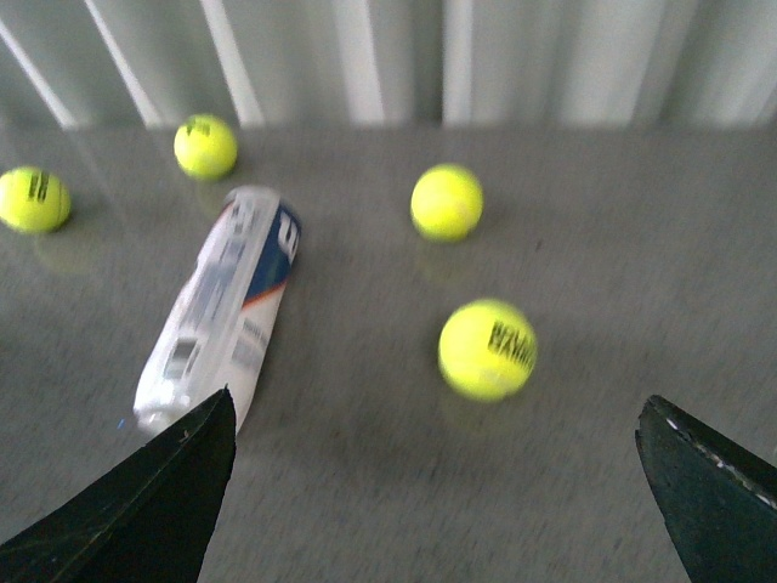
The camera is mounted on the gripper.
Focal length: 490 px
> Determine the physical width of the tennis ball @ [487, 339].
7cm
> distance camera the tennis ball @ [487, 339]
32cm
